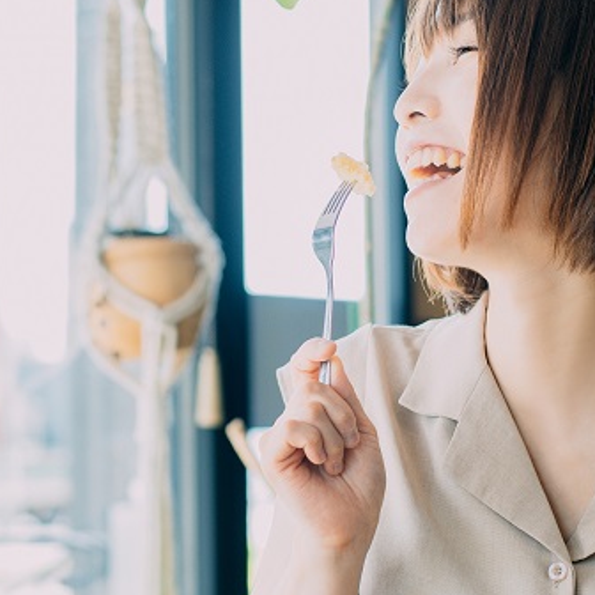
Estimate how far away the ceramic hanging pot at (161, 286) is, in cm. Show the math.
Opposite edges: (137, 232), (137, 360)
True span ≈ 19.0 cm
Span in pixels = 360 - 232 = 128 px
Focal length ≈ 1400 px
Depth = focal length × true span / span in pixels = 1400 × 19.0 / 128 = 207.8 cm
